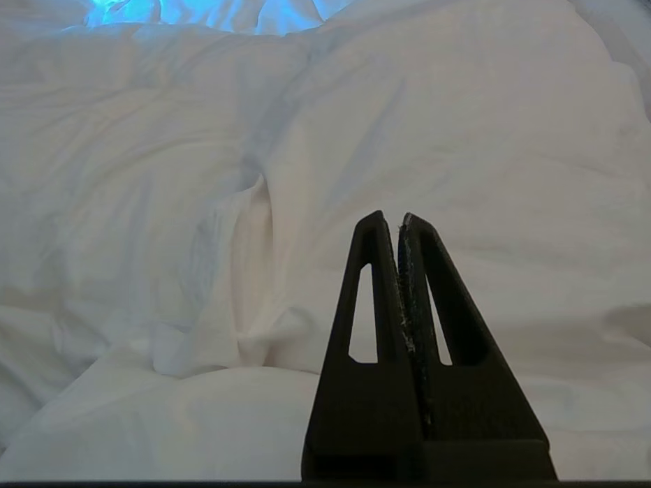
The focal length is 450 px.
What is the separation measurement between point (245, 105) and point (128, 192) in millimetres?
163

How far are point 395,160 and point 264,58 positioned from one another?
13.90 inches

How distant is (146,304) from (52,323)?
0.264 ft

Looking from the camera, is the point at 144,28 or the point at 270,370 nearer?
the point at 270,370

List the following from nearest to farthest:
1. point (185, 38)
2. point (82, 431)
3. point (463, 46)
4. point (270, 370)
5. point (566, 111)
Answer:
point (82, 431) < point (270, 370) < point (566, 111) < point (463, 46) < point (185, 38)

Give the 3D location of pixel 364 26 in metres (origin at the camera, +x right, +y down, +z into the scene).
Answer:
(0.044, -0.237, 0.491)

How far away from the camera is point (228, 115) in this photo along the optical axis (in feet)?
1.600

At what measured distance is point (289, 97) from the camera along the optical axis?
16.85 inches

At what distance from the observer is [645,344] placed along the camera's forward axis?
0.272m

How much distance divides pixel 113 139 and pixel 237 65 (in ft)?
0.662

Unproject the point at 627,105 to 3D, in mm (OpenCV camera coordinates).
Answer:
(256, -118, 359)

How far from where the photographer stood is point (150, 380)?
0.907 feet

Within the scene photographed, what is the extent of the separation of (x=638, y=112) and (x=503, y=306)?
9.06 inches

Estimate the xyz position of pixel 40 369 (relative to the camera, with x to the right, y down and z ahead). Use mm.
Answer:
(-217, 96, 361)

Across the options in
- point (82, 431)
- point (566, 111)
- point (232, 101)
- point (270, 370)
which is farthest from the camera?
point (232, 101)

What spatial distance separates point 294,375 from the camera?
0.279m

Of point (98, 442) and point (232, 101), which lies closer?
point (98, 442)

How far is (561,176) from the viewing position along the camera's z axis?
0.309 m

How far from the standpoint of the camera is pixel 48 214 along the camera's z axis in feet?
1.362

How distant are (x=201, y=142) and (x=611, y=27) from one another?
19.66 inches

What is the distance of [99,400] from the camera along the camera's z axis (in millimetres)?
250

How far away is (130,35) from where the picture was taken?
0.709 m

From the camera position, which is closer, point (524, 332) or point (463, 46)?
point (524, 332)
